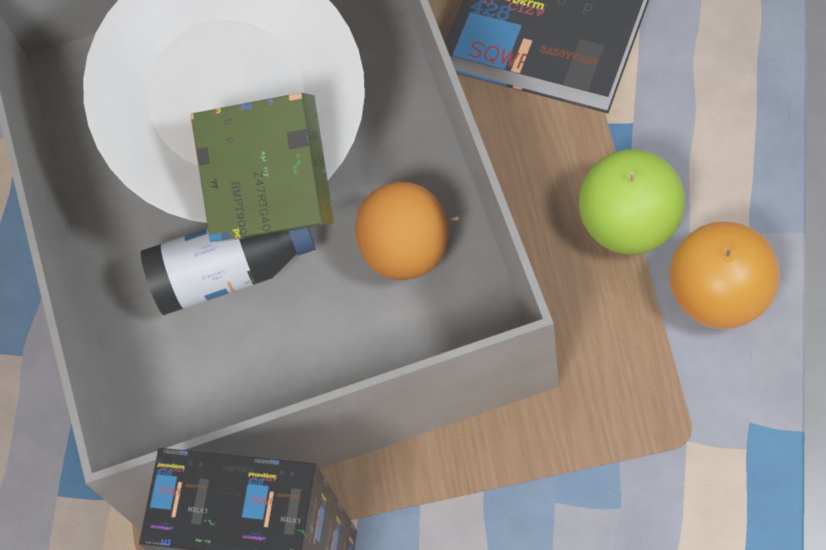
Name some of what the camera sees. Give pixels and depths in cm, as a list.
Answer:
- plate [208,70]: 106.9 cm
- bottle [216,265]: 106.9 cm

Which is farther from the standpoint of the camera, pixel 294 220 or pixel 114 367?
pixel 114 367

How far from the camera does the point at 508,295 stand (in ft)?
3.56

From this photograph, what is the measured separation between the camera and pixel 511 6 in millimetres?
1149

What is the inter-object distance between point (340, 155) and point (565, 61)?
193 mm

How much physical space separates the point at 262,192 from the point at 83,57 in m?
0.28

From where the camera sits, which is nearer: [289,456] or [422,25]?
[289,456]

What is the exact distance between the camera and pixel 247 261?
107.0cm

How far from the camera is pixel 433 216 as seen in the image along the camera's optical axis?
105.0 cm

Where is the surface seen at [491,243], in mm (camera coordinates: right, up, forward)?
(56, 22, 1101)

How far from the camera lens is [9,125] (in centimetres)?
105.0

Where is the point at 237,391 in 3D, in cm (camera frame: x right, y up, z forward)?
(-12.2, -8.1, 107.9)

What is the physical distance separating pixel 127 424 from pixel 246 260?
141 millimetres

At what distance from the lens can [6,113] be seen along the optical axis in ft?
3.46

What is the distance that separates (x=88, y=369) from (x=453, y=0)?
0.40m

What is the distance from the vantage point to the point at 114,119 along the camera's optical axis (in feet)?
3.44

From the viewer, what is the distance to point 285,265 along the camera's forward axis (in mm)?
1091
